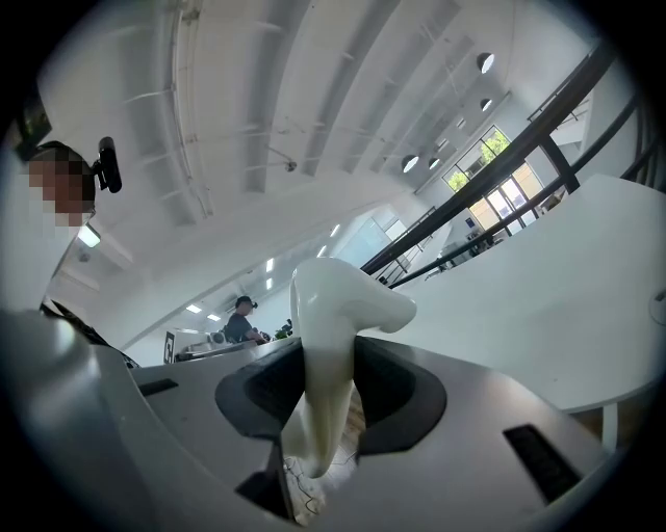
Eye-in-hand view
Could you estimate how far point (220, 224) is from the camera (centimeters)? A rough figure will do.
273 centimeters.
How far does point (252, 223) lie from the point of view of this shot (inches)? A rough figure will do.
120 inches.
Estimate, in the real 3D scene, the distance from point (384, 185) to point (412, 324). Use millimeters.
6280 millimeters.
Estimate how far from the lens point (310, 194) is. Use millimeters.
3968 millimeters.
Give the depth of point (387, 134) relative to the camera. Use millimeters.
4056 millimeters.
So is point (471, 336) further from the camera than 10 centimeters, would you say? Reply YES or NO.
YES.
